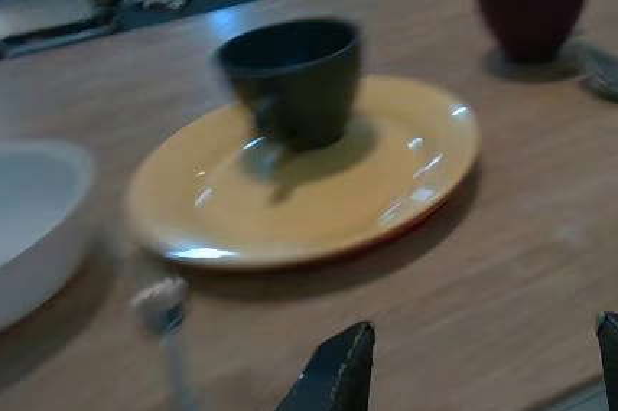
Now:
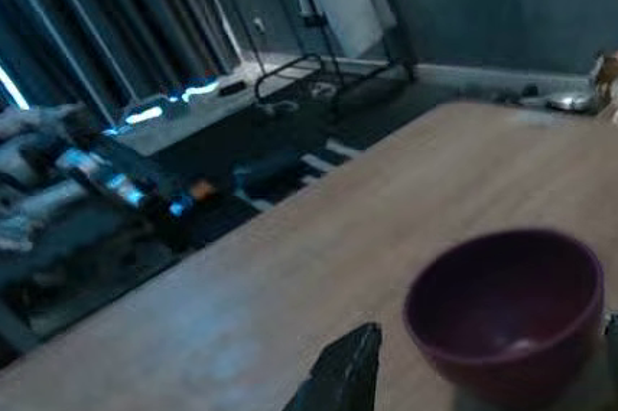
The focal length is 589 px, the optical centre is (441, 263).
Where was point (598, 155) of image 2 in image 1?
out of view
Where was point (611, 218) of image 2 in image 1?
[617, 2]
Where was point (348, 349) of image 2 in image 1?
on the gripper
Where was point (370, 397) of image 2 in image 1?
on the gripper
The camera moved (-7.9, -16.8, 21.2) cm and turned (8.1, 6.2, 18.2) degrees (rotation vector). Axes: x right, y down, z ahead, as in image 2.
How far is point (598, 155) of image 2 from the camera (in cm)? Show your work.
In image 1: out of view, so can't triangulate
Depth ≈ 46.8 cm
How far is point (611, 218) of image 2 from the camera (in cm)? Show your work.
In image 1: (617, 2)
Lens distortion: small
Without the rotation = (617, 2) rotated by (-8.1, -6.2, -18.2) degrees = (472, 70)
Disparity in y = 70 − 218 = -148 px
Pixels from centre = 70 − 263 = -193 px
Depth = (focal length × move down − pixels from centre × move ahead) ÷ disparity = (589 × (-16.8) − (-193) × 21.2) ÷ (-148) = (-9895.2 − (-4091.6)) ÷ (-148) = -5803.6 ÷ (-148) = 39.2 cm
